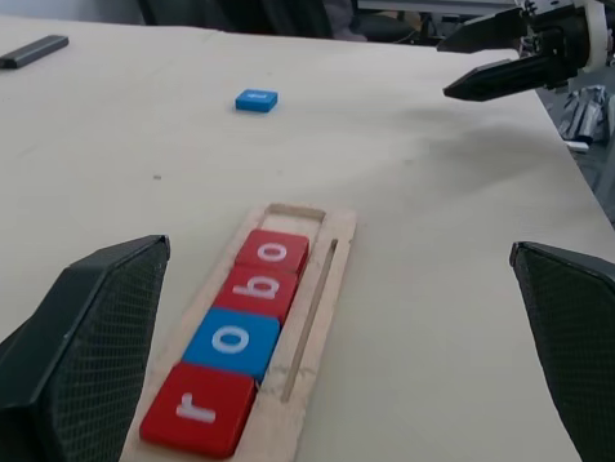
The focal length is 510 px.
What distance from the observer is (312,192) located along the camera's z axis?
331mm

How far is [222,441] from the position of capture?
165mm

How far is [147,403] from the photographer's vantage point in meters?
0.180

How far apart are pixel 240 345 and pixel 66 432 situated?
0.449 feet

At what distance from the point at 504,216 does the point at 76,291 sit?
0.292 meters

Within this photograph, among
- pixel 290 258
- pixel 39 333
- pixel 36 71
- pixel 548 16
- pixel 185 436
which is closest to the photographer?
pixel 39 333

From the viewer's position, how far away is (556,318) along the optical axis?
0.087 meters

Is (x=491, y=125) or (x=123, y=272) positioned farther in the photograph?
(x=491, y=125)

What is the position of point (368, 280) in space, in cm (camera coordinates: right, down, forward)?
(3.1, 2.5, 26.0)

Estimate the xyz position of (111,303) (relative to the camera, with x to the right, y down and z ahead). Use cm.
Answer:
(-2.8, 1.1, 7.4)

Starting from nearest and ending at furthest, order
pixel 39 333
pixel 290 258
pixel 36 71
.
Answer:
pixel 39 333 < pixel 290 258 < pixel 36 71

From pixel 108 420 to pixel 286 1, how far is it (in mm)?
976

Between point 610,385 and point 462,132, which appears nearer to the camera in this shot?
point 610,385

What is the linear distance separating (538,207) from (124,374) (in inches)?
12.07

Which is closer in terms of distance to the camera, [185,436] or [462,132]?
[185,436]

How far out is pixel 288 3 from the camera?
937mm

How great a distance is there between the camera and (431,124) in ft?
1.437

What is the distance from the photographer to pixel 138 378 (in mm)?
87

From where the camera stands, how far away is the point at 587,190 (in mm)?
345

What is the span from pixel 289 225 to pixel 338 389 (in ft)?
0.373

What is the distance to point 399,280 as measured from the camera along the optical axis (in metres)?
0.261

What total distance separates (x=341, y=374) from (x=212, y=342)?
5.3 cm

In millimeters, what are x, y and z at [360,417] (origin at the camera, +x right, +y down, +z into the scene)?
(20, 70, 190)
